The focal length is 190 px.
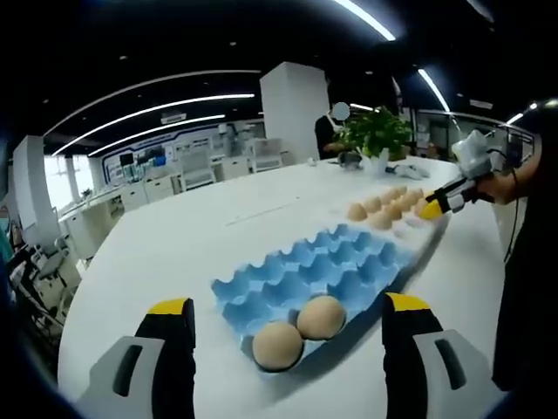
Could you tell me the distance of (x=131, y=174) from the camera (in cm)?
393.4

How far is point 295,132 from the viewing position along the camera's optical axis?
3159 millimetres

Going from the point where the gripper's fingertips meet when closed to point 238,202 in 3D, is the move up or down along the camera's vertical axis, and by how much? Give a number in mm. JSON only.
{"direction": "up", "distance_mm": 84}

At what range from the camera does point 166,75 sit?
7.252ft

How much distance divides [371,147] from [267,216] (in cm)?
60.2

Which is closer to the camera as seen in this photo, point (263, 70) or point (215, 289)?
point (215, 289)

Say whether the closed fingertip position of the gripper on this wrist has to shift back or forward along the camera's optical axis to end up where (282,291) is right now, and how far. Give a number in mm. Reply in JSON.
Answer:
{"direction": "forward", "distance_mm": 76}

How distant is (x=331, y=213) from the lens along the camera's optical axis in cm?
38.1

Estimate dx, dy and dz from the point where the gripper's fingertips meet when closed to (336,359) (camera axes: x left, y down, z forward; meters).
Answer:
(-0.051, 0.089, 0.007)

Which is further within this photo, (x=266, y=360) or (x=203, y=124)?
(x=203, y=124)

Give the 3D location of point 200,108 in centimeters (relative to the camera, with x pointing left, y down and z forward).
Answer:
(290.1, -357.7, 516.9)

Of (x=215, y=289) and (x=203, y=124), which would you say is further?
(x=203, y=124)

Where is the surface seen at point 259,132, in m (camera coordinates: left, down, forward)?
(0.984, -3.060, 6.547)

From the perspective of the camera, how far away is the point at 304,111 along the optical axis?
313.0 cm

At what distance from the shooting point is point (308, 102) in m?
3.125

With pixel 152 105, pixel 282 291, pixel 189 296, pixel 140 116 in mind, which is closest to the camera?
pixel 282 291

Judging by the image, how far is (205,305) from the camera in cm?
21.1

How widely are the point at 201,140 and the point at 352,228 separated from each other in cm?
718.4

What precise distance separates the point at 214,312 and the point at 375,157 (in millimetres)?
887

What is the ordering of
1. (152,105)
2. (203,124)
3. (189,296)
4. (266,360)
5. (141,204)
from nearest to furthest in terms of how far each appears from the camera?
(266,360)
(189,296)
(141,204)
(152,105)
(203,124)

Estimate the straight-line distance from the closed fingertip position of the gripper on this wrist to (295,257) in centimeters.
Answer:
14.2

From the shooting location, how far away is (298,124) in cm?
315.0

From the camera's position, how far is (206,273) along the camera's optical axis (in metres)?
0.280

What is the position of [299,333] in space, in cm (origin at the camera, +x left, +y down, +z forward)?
(-1.3, 10.5, 13.8)

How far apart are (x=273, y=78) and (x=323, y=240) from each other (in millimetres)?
4006

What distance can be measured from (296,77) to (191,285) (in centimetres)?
382.2

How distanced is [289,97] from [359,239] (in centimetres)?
343.3
